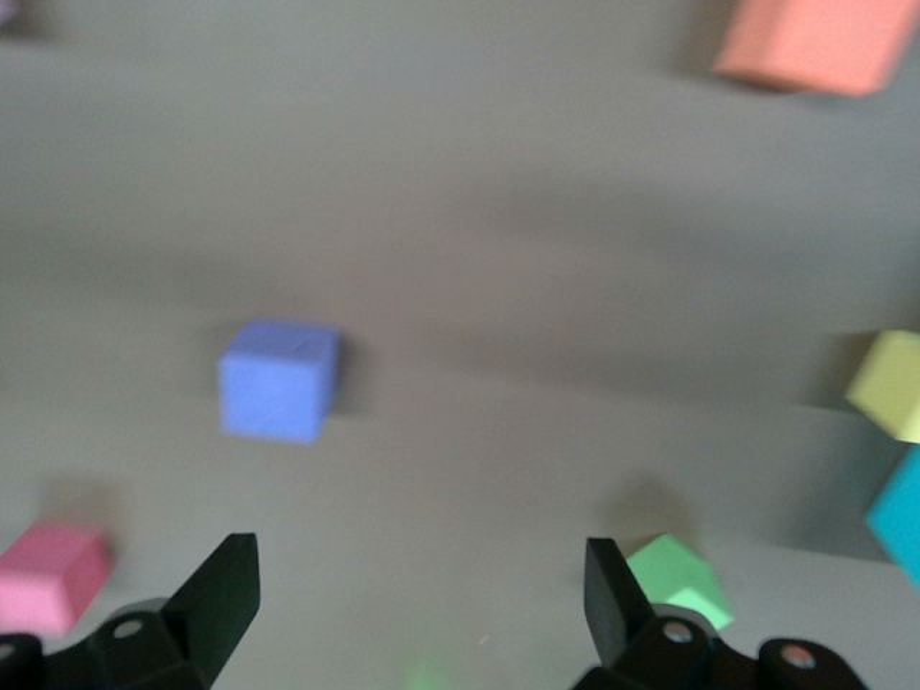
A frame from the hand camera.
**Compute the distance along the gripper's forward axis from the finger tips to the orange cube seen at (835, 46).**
5.3 inches

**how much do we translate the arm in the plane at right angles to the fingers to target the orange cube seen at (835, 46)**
Right by 7.8 inches, up by 7.7 inches

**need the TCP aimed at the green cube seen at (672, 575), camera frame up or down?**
Down

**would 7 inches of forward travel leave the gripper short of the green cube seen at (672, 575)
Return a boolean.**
True

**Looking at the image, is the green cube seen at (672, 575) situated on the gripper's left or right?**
Right

